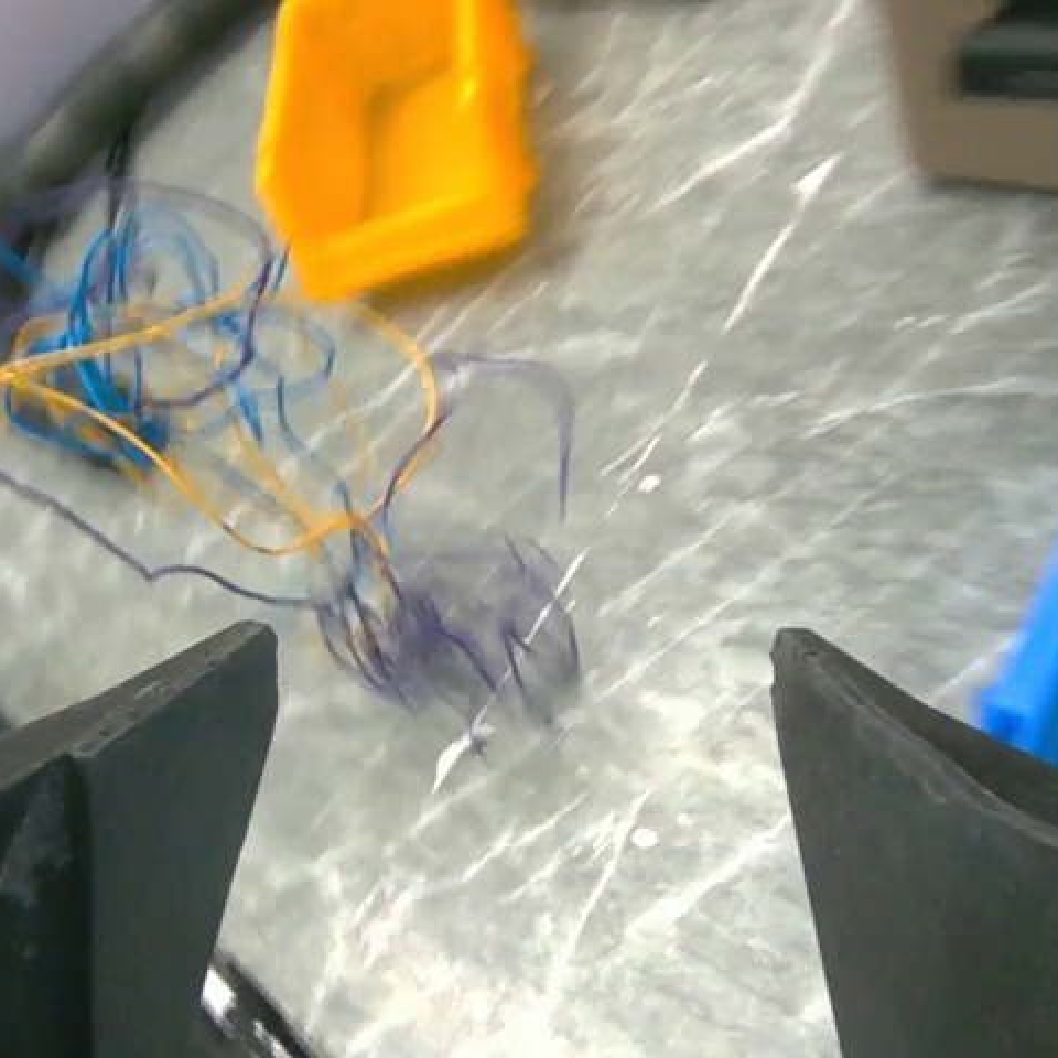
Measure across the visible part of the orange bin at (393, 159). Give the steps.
True size ≈ 13.3 cm
Opposite edges: (258, 149), (530, 149)
Size in the image = 530 − 258 = 272 px
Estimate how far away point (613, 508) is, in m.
0.404
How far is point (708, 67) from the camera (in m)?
0.487
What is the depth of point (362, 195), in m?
0.543
